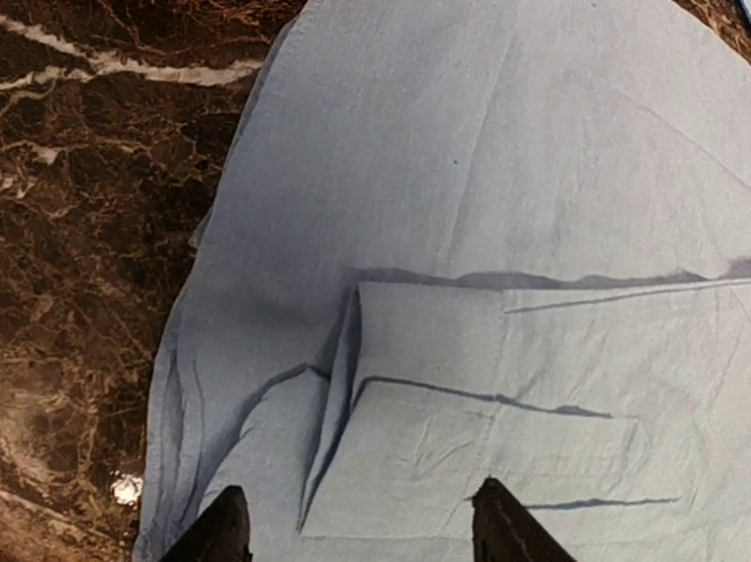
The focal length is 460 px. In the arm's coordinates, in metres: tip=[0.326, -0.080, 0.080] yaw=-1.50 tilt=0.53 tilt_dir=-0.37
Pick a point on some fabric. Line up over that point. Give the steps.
Fabric: at (487, 114)
Where the gripper would land: (319, 428)
Offset right in the picture ≈ 0.071 m
Offset up in the picture ≈ 0.116 m
Picture right, in the arm's axes = (cos(yaw), sin(yaw)) = (cos(-1.50), sin(-1.50)) = (0.071, -0.997)
Picture up, in the arm's axes = (-sin(yaw), cos(yaw)) = (0.997, 0.071)
Move = offset right × picture right + offset up × picture up = 0.071 × (0.071, -0.997) + 0.116 × (0.997, 0.071) = (0.121, -0.063) m
Goal = tip + move = (0.326, -0.080) + (0.121, -0.063) = (0.447, -0.143) m
Length of the move = √(0.121² + (-0.063)²) = 0.136 m
Lined up already (within 0.02 m)? 0.136 ≥ 0.02, so no
